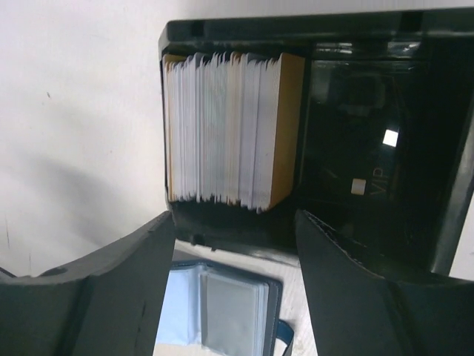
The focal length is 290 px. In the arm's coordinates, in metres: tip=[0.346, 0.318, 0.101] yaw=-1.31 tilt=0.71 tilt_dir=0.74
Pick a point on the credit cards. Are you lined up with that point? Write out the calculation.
Credit cards: at (222, 130)
Spot straight below the gripper: (253, 198)
Gap right in the image ≈ -0.019 m
Gap up in the image ≈ 0.041 m
Image right, in the arm's axes = (cos(yaw), sin(yaw)) = (cos(-1.31), sin(-1.31)) = (0.258, -0.966)
Image up, in the arm's axes = (-sin(yaw), cos(yaw)) = (0.966, 0.258)
Move = gap right × image right + gap up × image up = -0.019 × (0.258, -0.966) + 0.041 × (0.966, 0.258) = (0.035, 0.029) m
New position = tip + move = (0.346, 0.318) + (0.035, 0.029) = (0.381, 0.347) m
Length of the move = √(0.035² + 0.029²) = 0.045 m
Lined up (within 0.02 m)? 0.045 ≥ 0.02, so no
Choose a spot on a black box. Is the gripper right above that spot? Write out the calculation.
Black box: at (370, 148)
Spot straight below the gripper: (253, 198)
Gap right in the image ≈ 0.064 m
Gap up in the image ≈ 0.027 m
Image right, in the arm's axes = (cos(yaw), sin(yaw)) = (cos(-1.31), sin(-1.31)) = (0.258, -0.966)
Image up, in the arm's axes = (-sin(yaw), cos(yaw)) = (0.966, 0.258)
Move = gap right × image right + gap up × image up = 0.064 × (0.258, -0.966) + 0.027 × (0.966, 0.258) = (0.043, -0.055) m
New position = tip + move = (0.346, 0.318) + (0.043, -0.055) = (0.389, 0.263) m
Length of the move = √(0.043² + (-0.055)²) = 0.070 m
Lined up (within 0.02 m)? 0.070 ≥ 0.02, so no
